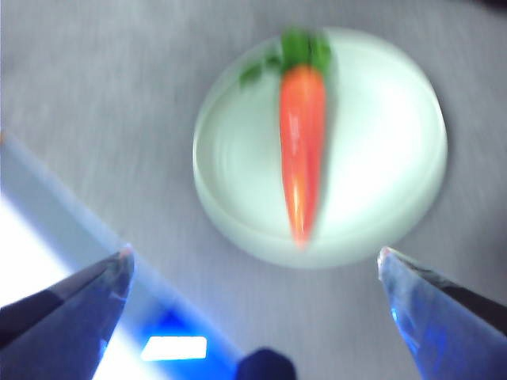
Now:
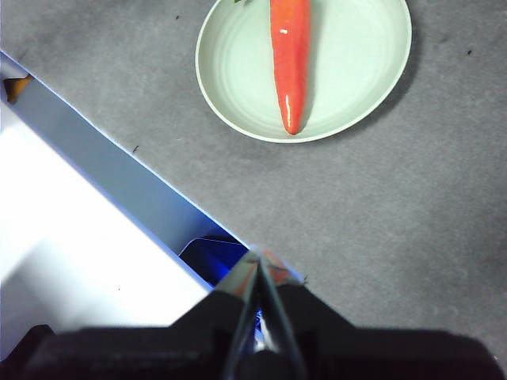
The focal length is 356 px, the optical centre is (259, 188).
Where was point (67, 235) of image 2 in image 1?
hidden
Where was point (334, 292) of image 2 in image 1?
out of view
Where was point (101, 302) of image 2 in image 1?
out of view
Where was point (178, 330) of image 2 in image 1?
on the gripper
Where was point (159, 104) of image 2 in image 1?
[150, 191]
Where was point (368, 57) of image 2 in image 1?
[391, 155]
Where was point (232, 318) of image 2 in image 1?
on the gripper
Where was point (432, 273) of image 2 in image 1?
out of view
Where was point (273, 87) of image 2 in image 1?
[280, 182]
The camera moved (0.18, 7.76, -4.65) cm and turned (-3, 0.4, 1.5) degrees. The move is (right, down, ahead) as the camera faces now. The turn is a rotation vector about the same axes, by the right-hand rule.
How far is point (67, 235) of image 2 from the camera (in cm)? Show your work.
Match in image 1: hidden, so can't triangulate
Depth ≈ 36.9 cm
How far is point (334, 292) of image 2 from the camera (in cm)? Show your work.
Match in image 1: out of view, so can't triangulate
Depth ≈ 29.2 cm
